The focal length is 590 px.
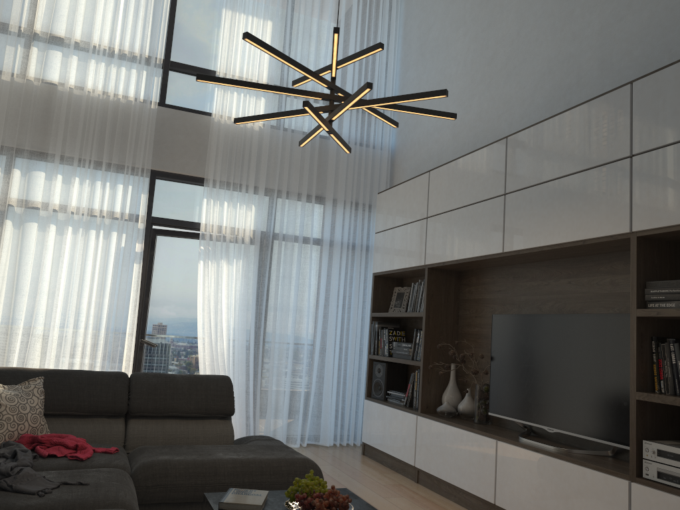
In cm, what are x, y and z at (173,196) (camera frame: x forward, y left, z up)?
(565, 160, 56)

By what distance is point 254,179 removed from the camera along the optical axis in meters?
5.63

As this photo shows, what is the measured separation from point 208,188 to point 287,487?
124 inches

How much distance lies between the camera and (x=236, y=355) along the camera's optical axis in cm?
535

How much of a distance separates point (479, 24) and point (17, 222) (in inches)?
166

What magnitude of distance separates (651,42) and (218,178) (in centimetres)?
365

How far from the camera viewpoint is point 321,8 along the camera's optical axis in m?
6.21

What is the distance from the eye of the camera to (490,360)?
4362 mm

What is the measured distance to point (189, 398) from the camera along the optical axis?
12.0ft

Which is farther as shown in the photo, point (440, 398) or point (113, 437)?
point (440, 398)

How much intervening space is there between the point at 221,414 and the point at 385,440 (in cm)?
184

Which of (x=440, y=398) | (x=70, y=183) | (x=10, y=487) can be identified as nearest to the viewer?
(x=10, y=487)

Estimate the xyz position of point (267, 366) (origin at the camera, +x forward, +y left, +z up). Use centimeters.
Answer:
(560, 69, -106)

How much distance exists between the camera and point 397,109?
272 cm

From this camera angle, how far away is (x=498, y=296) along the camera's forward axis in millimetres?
4362

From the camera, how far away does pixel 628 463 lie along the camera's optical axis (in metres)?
3.08

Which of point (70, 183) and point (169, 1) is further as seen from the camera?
point (169, 1)

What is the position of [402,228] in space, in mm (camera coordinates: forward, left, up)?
(5188, -553, 237)

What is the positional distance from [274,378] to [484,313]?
2.19m

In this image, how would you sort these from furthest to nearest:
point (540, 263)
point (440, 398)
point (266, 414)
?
point (266, 414)
point (440, 398)
point (540, 263)

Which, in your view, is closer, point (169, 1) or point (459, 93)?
point (459, 93)

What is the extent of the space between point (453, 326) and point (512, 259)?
99cm

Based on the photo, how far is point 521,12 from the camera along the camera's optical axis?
178 inches
